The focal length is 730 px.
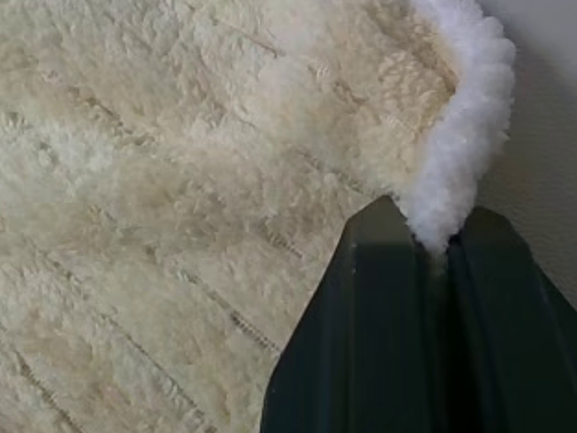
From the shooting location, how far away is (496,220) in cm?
8.2

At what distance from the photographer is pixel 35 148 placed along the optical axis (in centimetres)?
10.9

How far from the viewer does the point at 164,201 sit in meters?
0.101

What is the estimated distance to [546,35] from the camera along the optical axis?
109mm

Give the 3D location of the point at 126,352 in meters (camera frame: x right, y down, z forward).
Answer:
(-0.021, 0.017, 0.098)

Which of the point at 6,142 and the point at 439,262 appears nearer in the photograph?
the point at 439,262

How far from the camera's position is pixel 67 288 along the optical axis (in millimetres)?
103

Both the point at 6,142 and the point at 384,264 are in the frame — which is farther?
the point at 6,142

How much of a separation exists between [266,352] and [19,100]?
2.18 inches

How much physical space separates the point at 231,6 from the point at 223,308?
0.152 feet

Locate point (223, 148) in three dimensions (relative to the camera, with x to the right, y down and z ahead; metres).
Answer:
(-0.009, -0.010, 0.103)

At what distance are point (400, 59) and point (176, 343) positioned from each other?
0.159ft

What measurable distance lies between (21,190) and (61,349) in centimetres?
2.4

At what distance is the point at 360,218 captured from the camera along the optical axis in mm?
85

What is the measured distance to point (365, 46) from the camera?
0.100 metres

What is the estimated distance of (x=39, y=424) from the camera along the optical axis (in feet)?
0.316

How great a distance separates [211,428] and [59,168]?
0.043m

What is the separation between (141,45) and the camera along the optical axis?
4.34 inches

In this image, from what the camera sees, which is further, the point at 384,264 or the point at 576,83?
the point at 576,83

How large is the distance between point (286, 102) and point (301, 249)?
2.1 cm

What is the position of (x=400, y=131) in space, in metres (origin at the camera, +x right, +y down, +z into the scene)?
(0.015, -0.012, 0.098)
